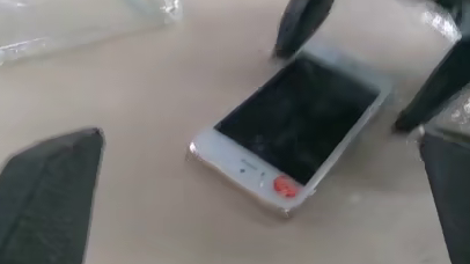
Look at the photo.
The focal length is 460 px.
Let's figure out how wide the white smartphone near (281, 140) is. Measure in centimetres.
5 cm.
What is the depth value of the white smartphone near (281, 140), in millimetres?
217 mm.
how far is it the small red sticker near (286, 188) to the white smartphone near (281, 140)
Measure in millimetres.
27 mm.
